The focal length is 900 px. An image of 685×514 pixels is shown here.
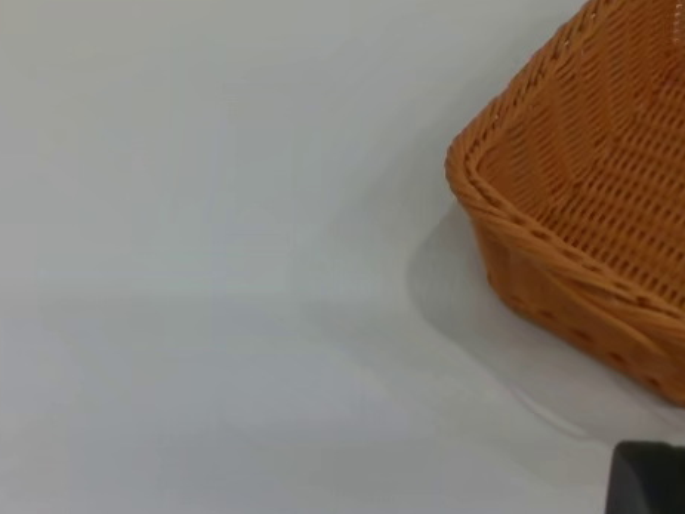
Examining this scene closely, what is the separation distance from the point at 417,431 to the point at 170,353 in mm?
142

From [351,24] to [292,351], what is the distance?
25.4 cm

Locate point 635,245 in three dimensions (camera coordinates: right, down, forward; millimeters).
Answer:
(169, -7, 528)

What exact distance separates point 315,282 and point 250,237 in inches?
1.96

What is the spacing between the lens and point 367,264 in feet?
1.734

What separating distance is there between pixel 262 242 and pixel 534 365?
6.77 inches

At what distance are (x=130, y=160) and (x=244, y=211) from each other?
8.1cm

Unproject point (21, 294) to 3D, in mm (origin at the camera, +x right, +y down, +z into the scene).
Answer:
(-182, 21, 515)

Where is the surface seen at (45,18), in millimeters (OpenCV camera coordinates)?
(-201, -160, 624)

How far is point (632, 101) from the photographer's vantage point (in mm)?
565

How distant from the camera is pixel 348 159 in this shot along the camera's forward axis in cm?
57.0

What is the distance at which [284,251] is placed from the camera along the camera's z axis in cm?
53.3

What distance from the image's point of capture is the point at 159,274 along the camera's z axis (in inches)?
20.56

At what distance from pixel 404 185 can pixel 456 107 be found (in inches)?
2.84

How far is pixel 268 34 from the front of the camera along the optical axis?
0.623 m

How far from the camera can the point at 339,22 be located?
0.634 metres

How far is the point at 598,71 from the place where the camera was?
520mm

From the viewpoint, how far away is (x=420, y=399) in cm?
48.2
